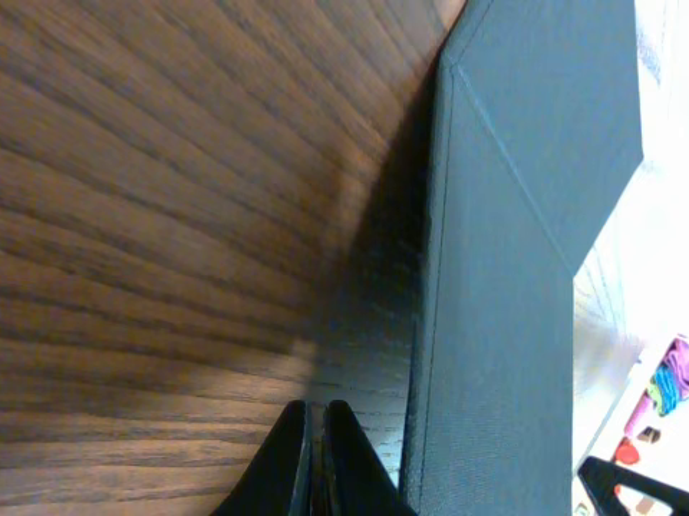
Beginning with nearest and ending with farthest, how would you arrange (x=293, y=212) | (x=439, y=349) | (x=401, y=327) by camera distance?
(x=293, y=212) → (x=439, y=349) → (x=401, y=327)

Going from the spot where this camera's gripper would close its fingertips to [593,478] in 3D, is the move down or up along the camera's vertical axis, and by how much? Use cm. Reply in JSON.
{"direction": "down", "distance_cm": 9.0}

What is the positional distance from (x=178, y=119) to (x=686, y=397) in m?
1.512

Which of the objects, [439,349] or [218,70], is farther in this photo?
[439,349]

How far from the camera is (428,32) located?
102 mm

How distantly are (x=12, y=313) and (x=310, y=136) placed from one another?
5.8cm

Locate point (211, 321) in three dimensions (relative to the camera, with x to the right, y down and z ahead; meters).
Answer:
(-0.026, 0.013, 0.090)

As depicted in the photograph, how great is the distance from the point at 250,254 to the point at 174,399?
33 millimetres

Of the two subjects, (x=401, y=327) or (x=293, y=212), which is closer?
(x=293, y=212)

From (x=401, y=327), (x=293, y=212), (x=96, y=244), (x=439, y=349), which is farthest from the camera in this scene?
(x=401, y=327)

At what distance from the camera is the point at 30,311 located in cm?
6.4

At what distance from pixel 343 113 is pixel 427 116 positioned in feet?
0.096

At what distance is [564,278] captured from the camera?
24.1cm

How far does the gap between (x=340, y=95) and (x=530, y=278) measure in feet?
0.412

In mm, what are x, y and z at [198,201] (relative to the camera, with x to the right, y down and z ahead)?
(-25, -10, 77)

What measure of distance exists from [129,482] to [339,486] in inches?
2.15

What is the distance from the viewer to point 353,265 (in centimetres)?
11.7

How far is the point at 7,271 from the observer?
60mm

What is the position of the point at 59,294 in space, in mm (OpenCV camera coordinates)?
(-42, 5, 66)

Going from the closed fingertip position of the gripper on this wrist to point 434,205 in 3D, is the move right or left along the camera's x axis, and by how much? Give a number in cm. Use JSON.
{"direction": "right", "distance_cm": 2.8}

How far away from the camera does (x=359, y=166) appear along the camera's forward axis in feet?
0.339

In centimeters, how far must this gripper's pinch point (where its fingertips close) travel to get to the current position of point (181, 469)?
3.3

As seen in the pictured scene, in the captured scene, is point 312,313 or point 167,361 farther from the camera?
point 312,313

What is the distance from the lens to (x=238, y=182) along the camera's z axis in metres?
0.082

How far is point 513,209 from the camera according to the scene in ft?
0.526

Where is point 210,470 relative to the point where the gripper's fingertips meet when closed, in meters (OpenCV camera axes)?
(-0.025, 0.017, 0.014)

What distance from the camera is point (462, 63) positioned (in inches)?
4.46
